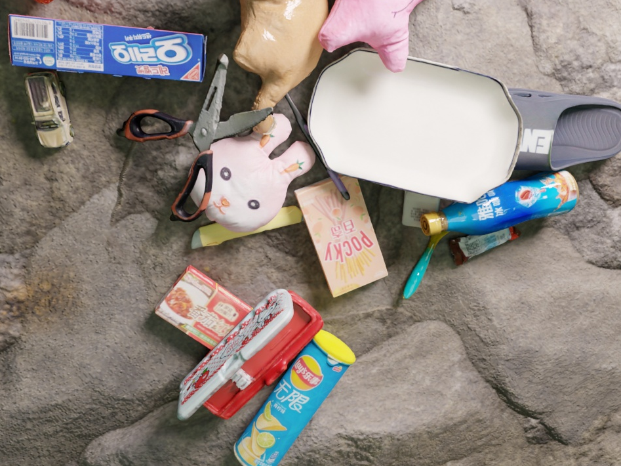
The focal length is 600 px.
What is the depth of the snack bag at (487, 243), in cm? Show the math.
Opposite edges: (452, 257), (516, 227)
Physical size across the line of sight ≈ 10.0 cm
Size in the image = √((516 - 452)² + (257 - 227)²) = 71 px
Distance = focal length × physical size / size in the image = 600 × 10.0 / 71 = 84.5 cm
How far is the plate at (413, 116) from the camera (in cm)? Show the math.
Opposite edges: (310, 101), (519, 149)
Physical size across the line of sight ≈ 26.9 cm
Size in the image = √((519 - 310)² + (149 - 101)²) = 214 px
Distance = focal length × physical size / size in the image = 600 × 26.9 / 214 = 75.4 cm
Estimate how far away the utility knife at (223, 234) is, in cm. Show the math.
Opposite edges: (191, 240), (302, 212)
Physical size across the line of sight ≈ 15.1 cm
Size in the image = √((302 - 191)² + (240 - 212)²) = 114 px
Distance = focal length × physical size / size in the image = 600 × 15.1 / 114 = 79.5 cm
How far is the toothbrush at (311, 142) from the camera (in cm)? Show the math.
Opposite edges: (284, 95), (348, 199)
Physical size across the line of sight ≈ 15.4 cm
Size in the image = √((348 - 284)² + (199 - 95)²) = 122 px
Distance = focal length × physical size / size in the image = 600 × 15.4 / 122 = 75.7 cm
